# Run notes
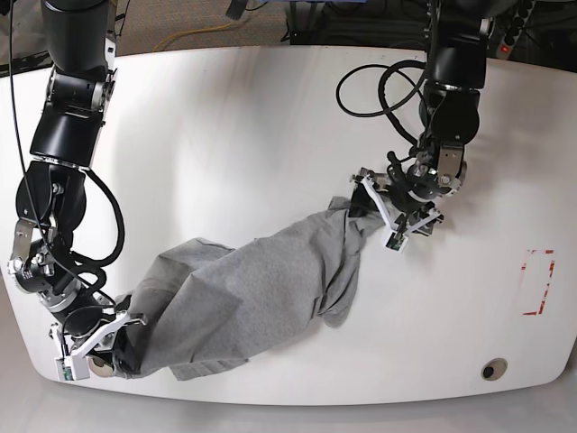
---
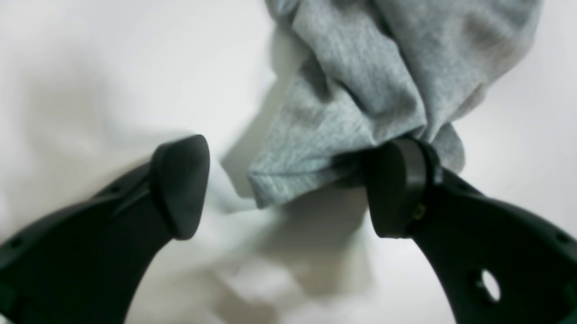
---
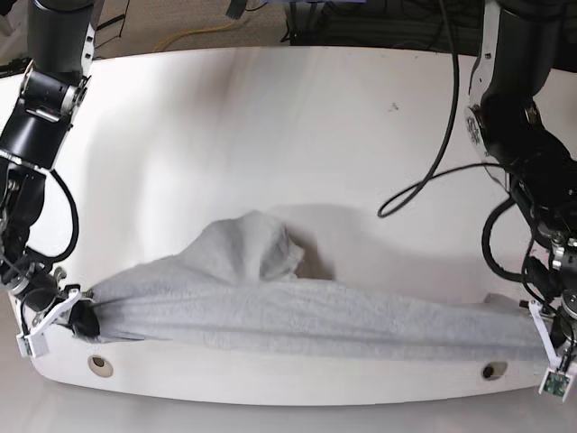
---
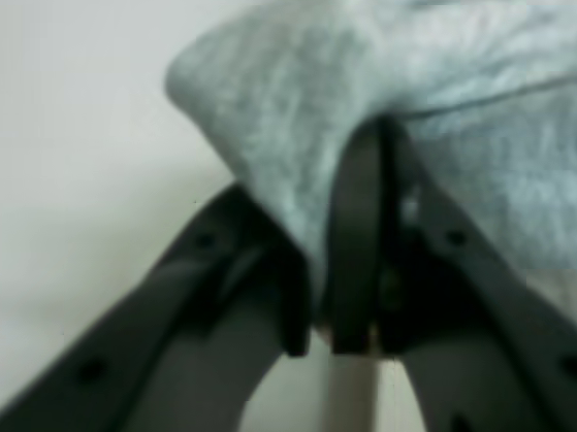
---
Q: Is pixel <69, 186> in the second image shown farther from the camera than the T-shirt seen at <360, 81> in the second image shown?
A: Yep.
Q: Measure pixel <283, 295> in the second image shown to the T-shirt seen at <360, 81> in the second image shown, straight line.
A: distance from pixel <283, 295> in the second image shown to the T-shirt seen at <360, 81> in the second image shown is roughly 4.1 in
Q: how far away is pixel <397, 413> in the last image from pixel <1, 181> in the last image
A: In the real scene, pixel <1, 181> in the last image and pixel <397, 413> in the last image are separated by 16.7 in, point to point.
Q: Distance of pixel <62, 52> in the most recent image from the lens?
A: Looking through the camera, pixel <62, 52> in the most recent image is about 21.0 in away.
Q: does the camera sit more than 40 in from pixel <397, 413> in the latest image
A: Nope.
